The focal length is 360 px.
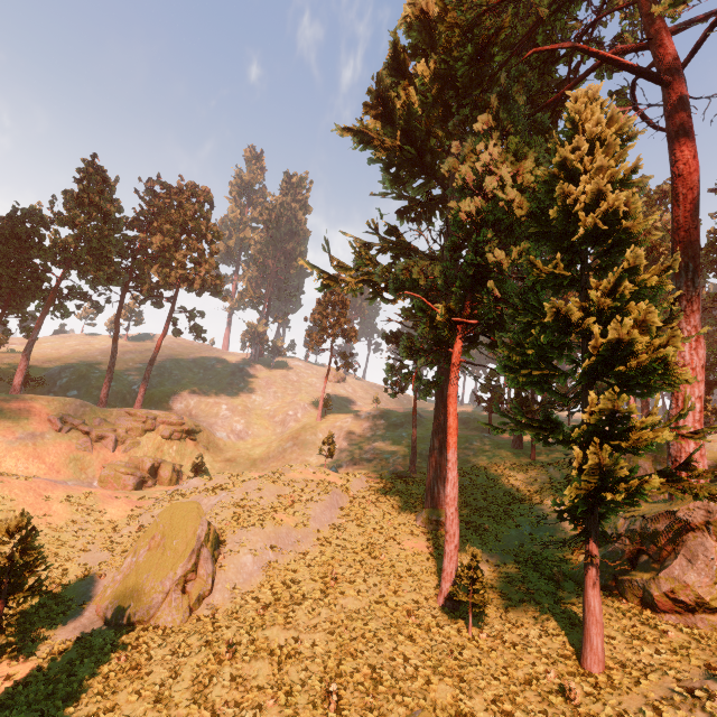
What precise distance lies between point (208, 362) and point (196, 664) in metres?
66.4

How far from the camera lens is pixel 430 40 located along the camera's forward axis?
29.5m

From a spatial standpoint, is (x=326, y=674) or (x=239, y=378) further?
(x=239, y=378)

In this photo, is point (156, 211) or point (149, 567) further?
point (156, 211)

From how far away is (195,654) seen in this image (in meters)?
14.6

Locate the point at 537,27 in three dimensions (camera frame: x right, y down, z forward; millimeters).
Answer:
(11635, -21556, 23344)

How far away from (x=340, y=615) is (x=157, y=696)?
751cm

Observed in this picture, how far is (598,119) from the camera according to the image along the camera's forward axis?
1566 cm

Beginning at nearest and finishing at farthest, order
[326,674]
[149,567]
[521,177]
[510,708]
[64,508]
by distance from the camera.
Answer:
[510,708]
[326,674]
[149,567]
[521,177]
[64,508]

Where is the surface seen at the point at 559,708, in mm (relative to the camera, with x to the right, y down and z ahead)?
(6749, 11749, 12031)

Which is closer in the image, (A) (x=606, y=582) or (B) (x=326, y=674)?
(B) (x=326, y=674)

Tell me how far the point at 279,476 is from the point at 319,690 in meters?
18.1

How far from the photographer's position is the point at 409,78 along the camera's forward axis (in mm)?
29891

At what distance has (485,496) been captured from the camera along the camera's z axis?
30.0m

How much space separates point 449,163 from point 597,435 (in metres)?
18.1

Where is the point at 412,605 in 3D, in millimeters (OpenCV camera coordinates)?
(2662, 12102, 17562)

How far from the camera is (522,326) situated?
1745 cm

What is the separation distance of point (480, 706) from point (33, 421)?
4363 cm

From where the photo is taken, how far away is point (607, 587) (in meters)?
17.3

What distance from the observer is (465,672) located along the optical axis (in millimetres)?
13688

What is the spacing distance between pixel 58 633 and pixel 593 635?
2305 cm

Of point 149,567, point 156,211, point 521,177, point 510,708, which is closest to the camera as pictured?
point 510,708

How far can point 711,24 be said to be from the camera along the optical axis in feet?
58.1
